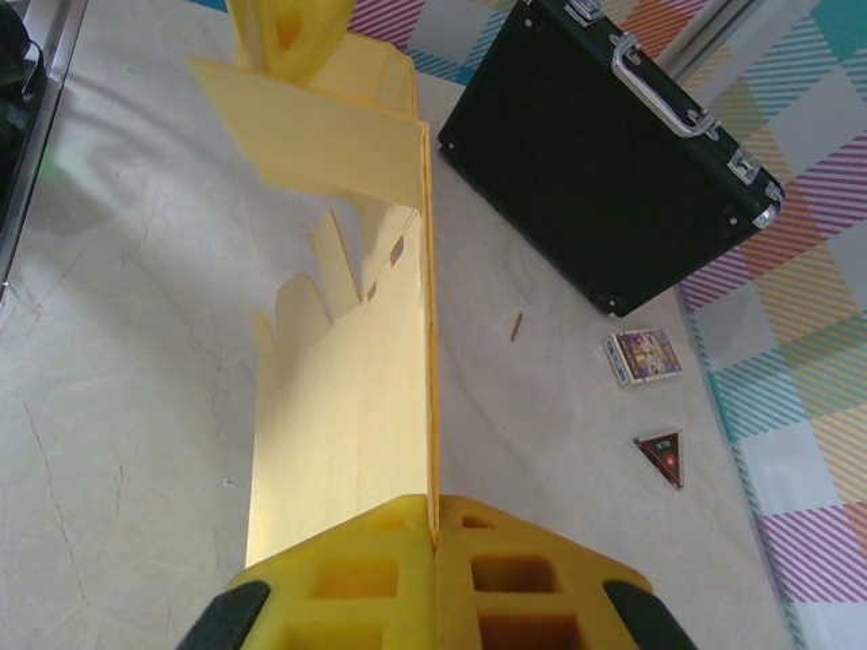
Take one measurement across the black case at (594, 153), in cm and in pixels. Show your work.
Physical span ≈ 28.8 cm
Edges: (491, 49), (705, 264)
Span in the image = √((705 − 491)² + (264 − 49)²) = 303 px
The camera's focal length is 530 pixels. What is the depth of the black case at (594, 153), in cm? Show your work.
Distance from the camera = focal length × physical span ÷ span in the image = 530 × 28.8 ÷ 303 = 50.4 cm
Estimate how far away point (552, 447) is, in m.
0.52
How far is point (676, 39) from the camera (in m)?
0.74
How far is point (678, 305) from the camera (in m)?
0.72
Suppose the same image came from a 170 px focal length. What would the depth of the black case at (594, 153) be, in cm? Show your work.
Distance from the camera = focal length × physical span ÷ span in the image = 170 × 28.8 ÷ 303 = 16.2 cm
